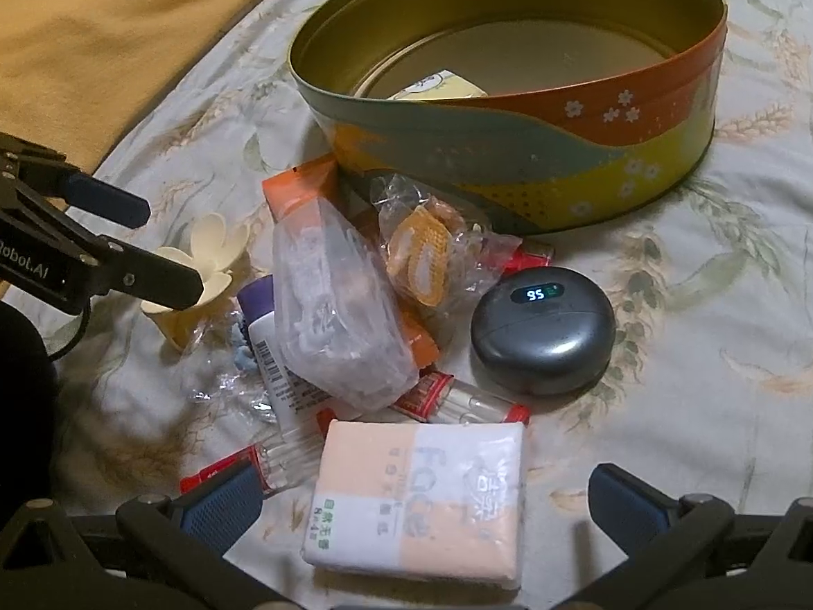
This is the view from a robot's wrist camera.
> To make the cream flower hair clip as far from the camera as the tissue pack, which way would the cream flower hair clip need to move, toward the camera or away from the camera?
toward the camera
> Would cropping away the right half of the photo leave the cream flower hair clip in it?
yes
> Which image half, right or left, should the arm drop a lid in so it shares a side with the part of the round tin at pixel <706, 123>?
right
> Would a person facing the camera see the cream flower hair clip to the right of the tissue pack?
yes
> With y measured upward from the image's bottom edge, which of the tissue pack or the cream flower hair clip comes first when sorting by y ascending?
the tissue pack
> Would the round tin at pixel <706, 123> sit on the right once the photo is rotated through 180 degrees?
no
